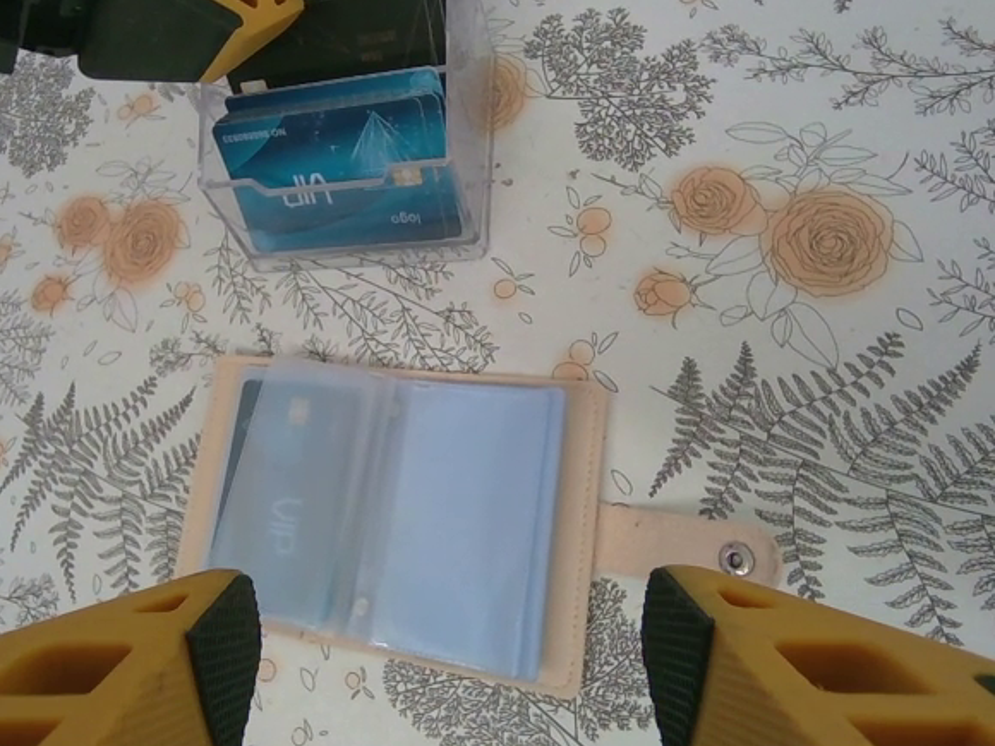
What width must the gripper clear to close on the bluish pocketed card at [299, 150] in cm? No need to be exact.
5

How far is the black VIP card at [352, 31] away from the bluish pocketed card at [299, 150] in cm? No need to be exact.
5

